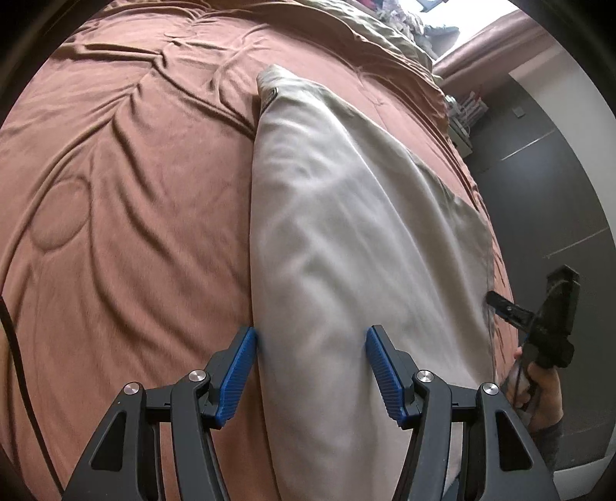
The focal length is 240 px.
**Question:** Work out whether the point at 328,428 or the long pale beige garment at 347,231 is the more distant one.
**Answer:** The long pale beige garment at 347,231.

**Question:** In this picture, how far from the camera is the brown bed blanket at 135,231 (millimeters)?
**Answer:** 110mm.

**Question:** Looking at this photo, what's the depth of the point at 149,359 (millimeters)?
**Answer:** 97mm.

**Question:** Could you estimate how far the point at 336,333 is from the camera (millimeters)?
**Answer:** 108mm.

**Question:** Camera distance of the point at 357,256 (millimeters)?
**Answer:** 128mm.

